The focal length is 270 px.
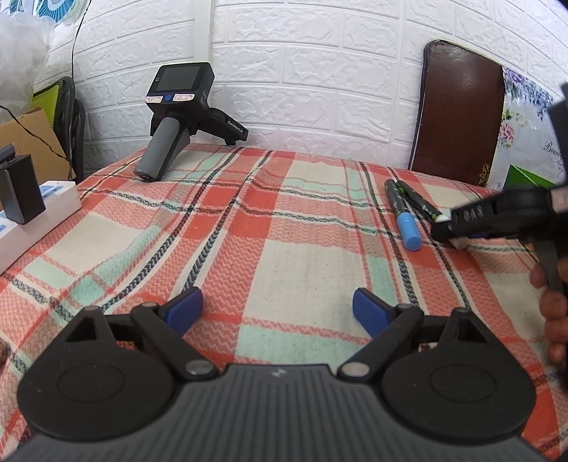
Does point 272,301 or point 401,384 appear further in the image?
point 272,301

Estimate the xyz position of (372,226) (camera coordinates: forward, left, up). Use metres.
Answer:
(0.235, -0.089, 0.003)

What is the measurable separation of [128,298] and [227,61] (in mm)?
408

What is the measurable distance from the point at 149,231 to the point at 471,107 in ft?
1.691

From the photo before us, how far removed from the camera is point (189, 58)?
1.255 ft

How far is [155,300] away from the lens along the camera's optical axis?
14.8cm

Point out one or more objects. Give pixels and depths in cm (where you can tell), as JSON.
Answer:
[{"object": "plaid desk", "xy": [284, 256], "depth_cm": 19.1}, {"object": "power strip", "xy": [44, 216]}]

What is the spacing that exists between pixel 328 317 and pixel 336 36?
1.372 feet

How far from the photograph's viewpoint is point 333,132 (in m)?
0.429

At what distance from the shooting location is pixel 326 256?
19.3cm

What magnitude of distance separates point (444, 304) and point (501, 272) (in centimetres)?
9.7

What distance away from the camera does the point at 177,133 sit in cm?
32.3

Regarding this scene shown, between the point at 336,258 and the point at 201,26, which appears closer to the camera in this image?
the point at 336,258

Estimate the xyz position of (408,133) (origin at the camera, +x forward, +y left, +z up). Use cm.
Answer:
(40.4, -23.0, 16.9)

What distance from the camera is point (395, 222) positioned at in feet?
0.814

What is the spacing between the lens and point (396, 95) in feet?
1.230

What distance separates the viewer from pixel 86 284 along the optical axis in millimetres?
147

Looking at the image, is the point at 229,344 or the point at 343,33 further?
the point at 343,33
